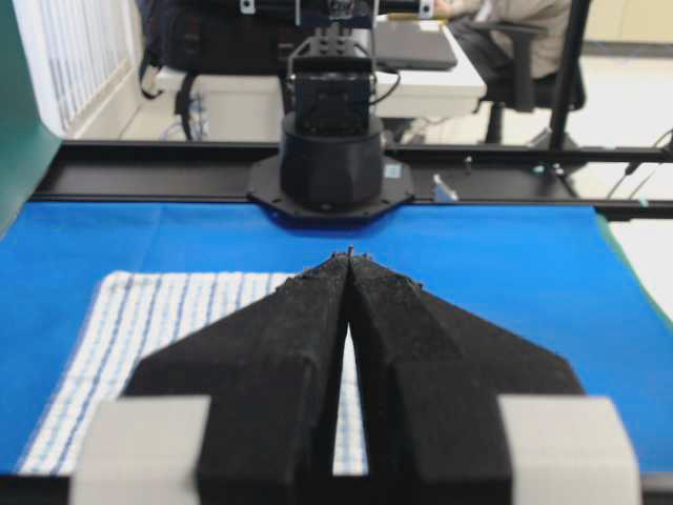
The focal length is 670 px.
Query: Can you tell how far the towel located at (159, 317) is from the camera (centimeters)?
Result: 60.8 centimeters.
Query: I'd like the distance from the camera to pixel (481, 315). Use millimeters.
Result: 629 millimeters.
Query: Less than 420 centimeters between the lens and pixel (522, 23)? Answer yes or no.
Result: Yes.
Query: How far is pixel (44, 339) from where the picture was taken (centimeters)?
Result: 57.8 centimeters.
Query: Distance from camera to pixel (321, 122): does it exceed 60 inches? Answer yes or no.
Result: No.
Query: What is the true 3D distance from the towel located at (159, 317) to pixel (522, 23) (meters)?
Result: 1.607 meters.
